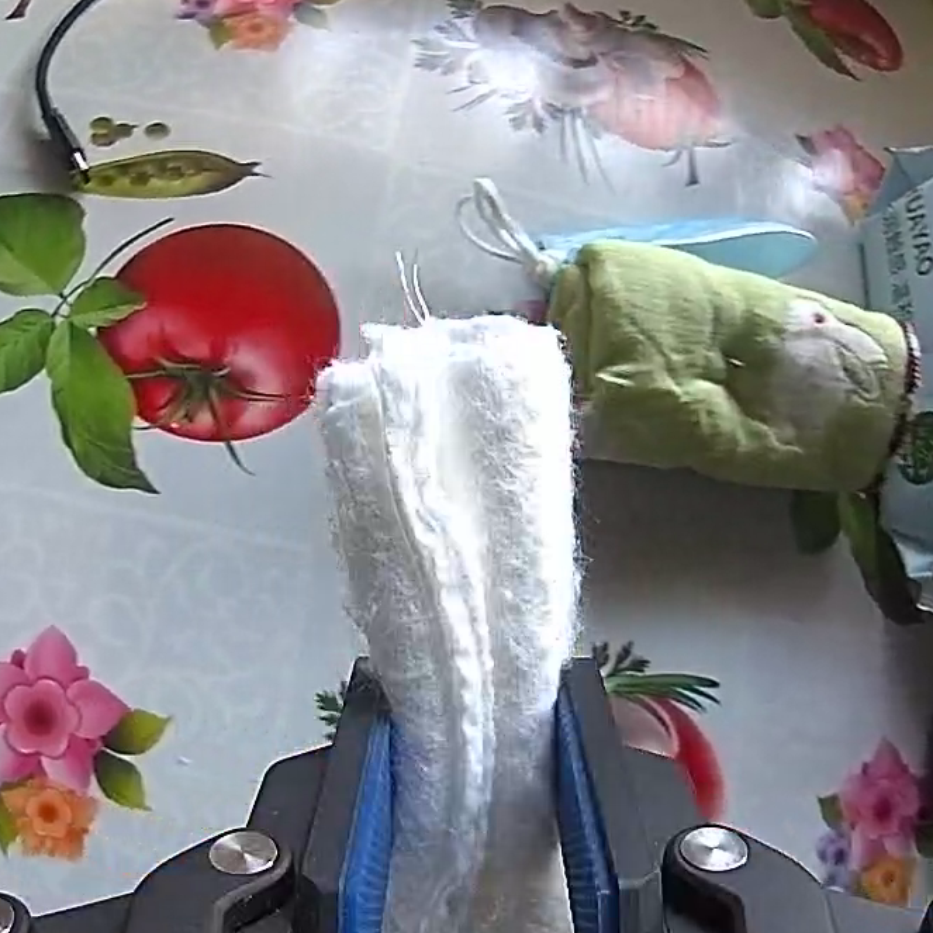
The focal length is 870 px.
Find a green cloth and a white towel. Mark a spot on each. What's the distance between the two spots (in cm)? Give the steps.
Green cloth: at (733, 376), depth ≈ 22.6 cm
White towel: at (443, 432), depth ≈ 11.0 cm
Gap in the image plane ≈ 7.8 cm
Depth gap = 22.6 - 11.0 = 11.6 cm
Total distance = √(gap in the image plane² + depth gap²) = √(7.8² + 11.6²) = 14.0 cm
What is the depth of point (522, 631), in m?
0.110
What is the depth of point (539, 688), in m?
0.109
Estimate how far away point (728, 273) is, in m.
0.226
